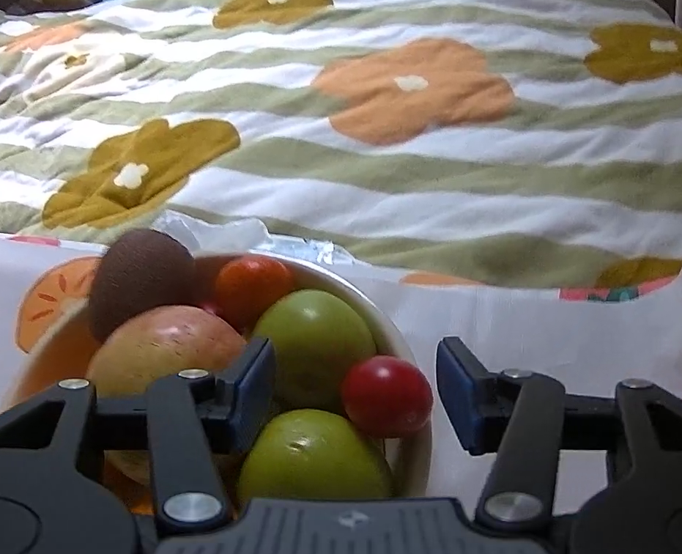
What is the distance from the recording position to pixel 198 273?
0.851 feet

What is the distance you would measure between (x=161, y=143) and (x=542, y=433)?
0.753 m

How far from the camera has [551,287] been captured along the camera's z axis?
0.480 m

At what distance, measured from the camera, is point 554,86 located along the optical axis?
0.699m

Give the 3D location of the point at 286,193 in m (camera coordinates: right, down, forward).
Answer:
(-0.063, -0.096, 0.626)

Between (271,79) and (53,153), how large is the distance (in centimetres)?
38.9

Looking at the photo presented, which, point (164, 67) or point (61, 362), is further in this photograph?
point (164, 67)

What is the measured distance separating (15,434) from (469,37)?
0.877 m

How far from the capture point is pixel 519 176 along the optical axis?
0.591 metres

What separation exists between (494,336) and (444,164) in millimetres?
403

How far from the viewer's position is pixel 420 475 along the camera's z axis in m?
0.189

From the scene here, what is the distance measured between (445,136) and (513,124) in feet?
0.301

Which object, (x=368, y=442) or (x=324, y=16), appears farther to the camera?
(x=324, y=16)

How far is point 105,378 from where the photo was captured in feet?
0.598

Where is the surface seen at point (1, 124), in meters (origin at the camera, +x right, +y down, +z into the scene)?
(-0.687, -0.289, 0.914)

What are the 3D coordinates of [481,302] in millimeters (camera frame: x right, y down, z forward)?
(73, 14, 277)

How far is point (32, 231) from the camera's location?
687mm

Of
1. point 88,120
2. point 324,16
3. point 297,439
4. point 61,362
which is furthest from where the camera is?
point 324,16

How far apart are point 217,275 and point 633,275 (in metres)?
0.402

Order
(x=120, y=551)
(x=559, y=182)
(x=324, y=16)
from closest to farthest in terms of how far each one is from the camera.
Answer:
(x=120, y=551)
(x=559, y=182)
(x=324, y=16)

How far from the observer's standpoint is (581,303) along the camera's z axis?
0.263 metres

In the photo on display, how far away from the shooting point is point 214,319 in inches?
8.07

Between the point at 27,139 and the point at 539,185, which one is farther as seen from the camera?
the point at 27,139
